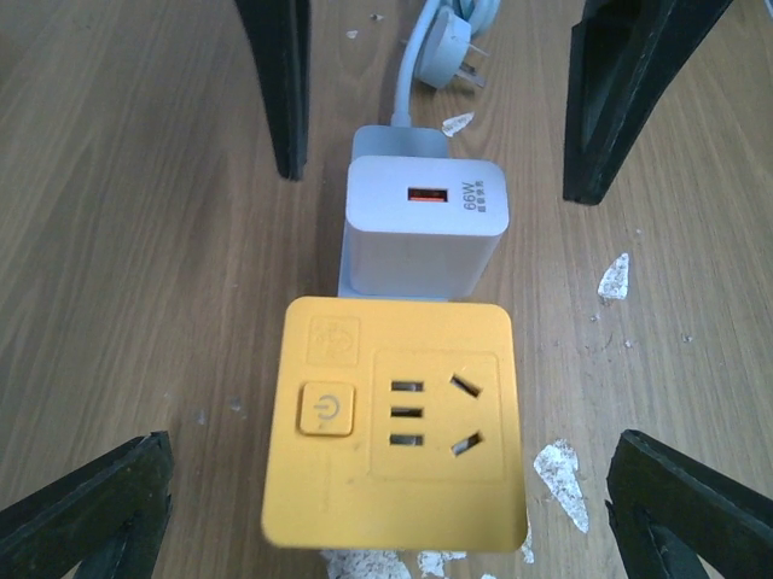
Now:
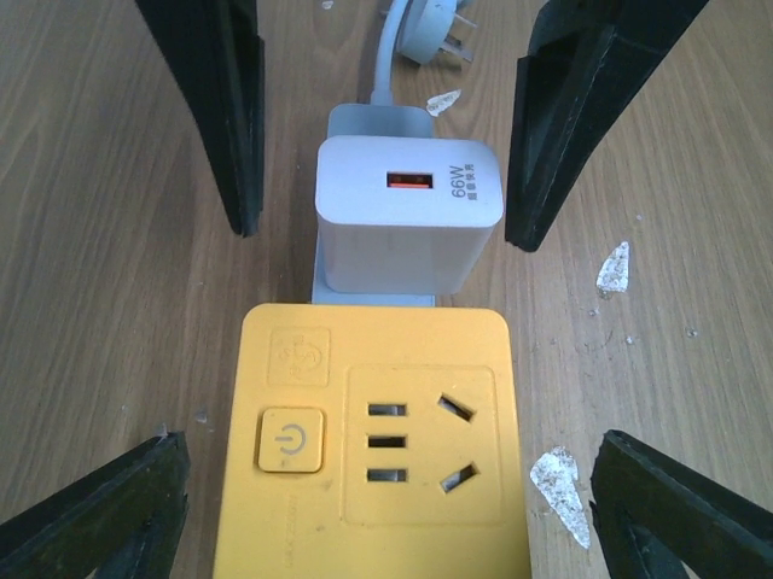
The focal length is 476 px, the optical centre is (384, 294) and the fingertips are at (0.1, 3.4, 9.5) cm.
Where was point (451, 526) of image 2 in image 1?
[459, 483]
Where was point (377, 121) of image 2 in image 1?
[397, 141]
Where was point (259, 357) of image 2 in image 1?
[299, 340]
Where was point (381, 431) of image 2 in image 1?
[402, 403]
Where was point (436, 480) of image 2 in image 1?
[448, 445]
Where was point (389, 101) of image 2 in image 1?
[408, 123]
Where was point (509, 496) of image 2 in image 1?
[509, 460]
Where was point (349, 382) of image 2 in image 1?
[375, 363]
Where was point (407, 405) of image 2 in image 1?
[424, 383]
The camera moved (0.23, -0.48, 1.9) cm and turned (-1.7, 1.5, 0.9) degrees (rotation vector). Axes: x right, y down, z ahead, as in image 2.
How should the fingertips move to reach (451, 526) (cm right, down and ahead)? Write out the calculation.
Same point in image 1: (459, 483)
Lens distortion: small
Without the rotation = (459, 483) rotated by (1.7, -1.5, -0.9) degrees = (448, 465)
Shift in y = 465 - 526 = -61 px
Pixels from centre = 465 - 294 = 171 px
Depth = (focal length * move down - pixels from centre * move ahead) / shift = (476 * (-0.48) - 171 * 1.9) / (-61) = (-228.48 - 324.9) / (-61) = -553.38 / (-61) = 9.1 cm
Right of the camera = (x - centre x) * depth / focal length = (451 - 384) * 9.1 / 476 = 1.3 cm
Down from the camera = (y - centre y) * depth / focal length = (526 - 294) * 9.1 / 476 = 4.4 cm
Offset = (right, down, depth) - fingertips = (1.3, 4.4, 9.1) - (0.1, 3.4, 9.5) = (1.2, 1.0, -0.4) cm
If I closed now, would that point be between the fingertips? yes
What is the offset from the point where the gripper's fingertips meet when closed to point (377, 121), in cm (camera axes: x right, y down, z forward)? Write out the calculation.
Same point in image 1: (397, 141)
Lens distortion: small
Without the rotation = (397, 141) rotated by (1.7, -1.5, -0.9) degrees = (382, 125)
Shift in x = 382 - 377 = 5 px, too small to triangulate
Estimated depth: about 19.1 cm
Right of the camera = (x - centre x) * depth / focal length = (377 - 384) * 19.1 / 476 = -0.3 cm
Down from the camera = (y - centre y) * depth / focal length = (121 - 294) * 19.1 / 476 = -6.9 cm
Offset = (right, down, depth) - fingertips = (-0.3, -6.9, 19.1) - (0.1, 3.4, 9.5) = (-0.4, -10.3, 9.6) cm
If I closed now, would that point be between the fingertips? no
